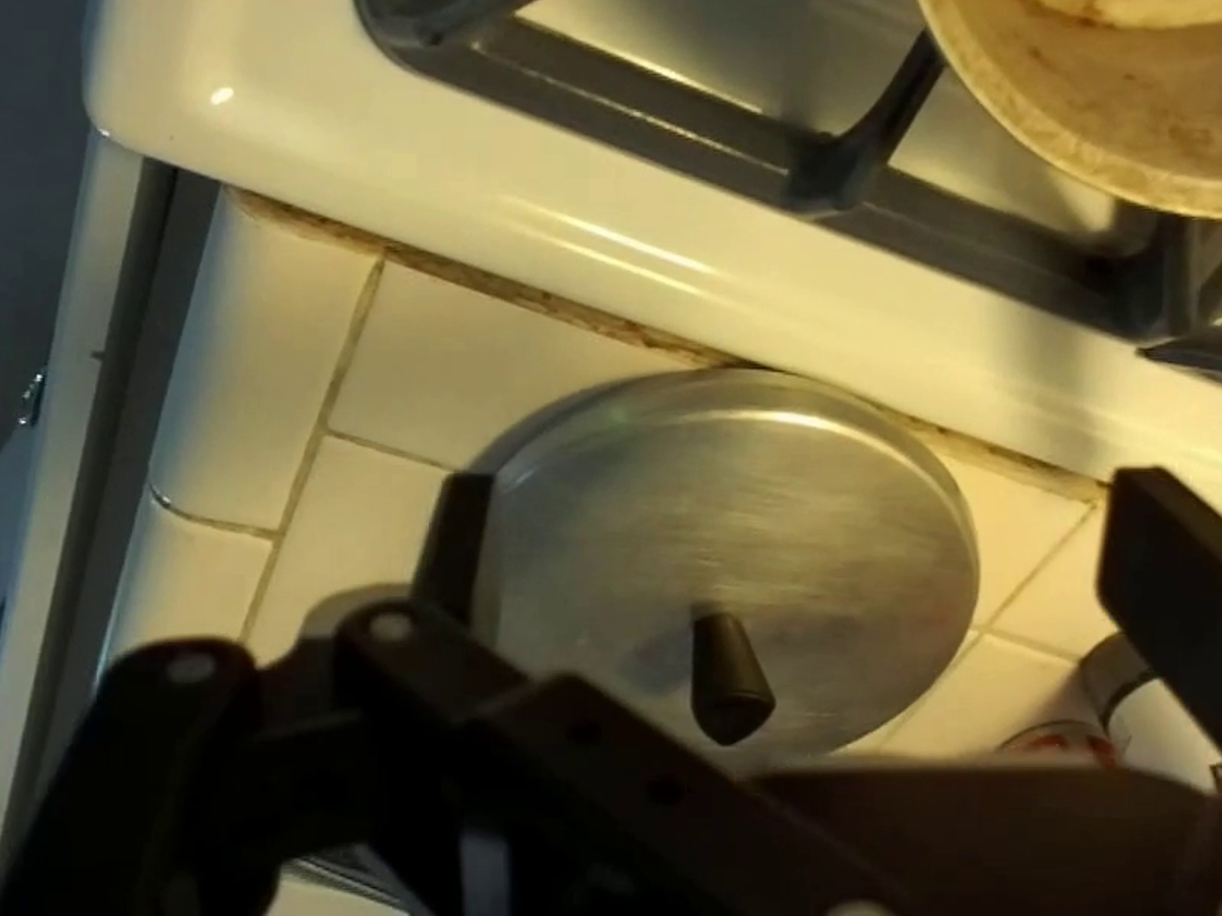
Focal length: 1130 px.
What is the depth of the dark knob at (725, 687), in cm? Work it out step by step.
Physical size: about 3.5 cm
Edges: (696, 618), (746, 735)
Size in pixels = sqrt((746 - 696)^2 + (735 - 618)^2) = 127 px
Depth = focal length * physical size / size in pixels = 1130 * 3.5 / 127 = 31.1 cm
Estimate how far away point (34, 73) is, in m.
1.241
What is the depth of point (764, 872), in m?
0.073
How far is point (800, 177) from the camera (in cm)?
27.4
